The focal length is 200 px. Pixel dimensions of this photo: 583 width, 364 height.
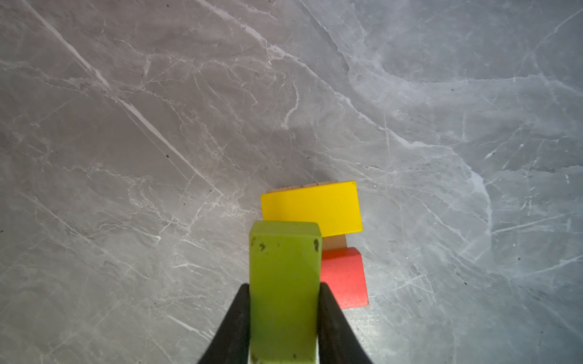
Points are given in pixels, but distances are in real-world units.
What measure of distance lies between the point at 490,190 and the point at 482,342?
0.122 m

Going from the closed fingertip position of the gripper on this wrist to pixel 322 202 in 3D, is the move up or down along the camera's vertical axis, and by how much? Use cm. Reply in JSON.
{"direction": "up", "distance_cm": 3.7}

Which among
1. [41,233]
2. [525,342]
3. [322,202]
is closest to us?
[322,202]

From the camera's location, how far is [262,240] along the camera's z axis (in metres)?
0.083

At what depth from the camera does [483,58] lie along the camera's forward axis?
0.186 m

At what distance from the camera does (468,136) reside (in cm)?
18.3

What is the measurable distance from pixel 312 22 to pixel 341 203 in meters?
0.167

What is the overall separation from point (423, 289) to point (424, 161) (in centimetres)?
10.6

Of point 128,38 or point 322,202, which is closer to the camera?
point 322,202

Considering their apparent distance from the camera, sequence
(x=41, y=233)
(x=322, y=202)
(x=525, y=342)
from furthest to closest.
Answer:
(x=41, y=233) → (x=525, y=342) → (x=322, y=202)

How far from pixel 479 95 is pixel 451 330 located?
0.644 ft

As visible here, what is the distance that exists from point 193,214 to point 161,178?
0.145 feet

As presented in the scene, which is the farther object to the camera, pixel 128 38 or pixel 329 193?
pixel 128 38

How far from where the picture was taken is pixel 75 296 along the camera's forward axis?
0.628ft

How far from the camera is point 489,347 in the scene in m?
0.176

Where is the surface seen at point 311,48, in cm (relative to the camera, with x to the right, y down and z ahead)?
(2.6, -11.4, 19.2)

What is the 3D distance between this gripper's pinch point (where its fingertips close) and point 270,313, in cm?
1.0

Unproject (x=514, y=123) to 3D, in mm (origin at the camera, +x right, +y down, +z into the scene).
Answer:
(206, -46, 182)

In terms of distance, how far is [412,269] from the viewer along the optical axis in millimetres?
181

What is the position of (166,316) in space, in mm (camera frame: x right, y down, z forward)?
(-108, 119, 187)

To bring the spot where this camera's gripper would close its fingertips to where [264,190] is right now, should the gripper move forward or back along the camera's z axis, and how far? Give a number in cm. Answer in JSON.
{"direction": "forward", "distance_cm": 9.4}

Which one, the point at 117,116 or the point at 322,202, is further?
the point at 117,116

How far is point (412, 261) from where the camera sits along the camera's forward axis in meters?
0.181

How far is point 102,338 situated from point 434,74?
0.382 m

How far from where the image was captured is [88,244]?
0.633ft

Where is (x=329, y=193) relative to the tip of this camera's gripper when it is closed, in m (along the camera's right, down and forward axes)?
(0.029, -0.042, 0.032)

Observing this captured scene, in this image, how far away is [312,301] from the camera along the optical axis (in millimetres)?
84
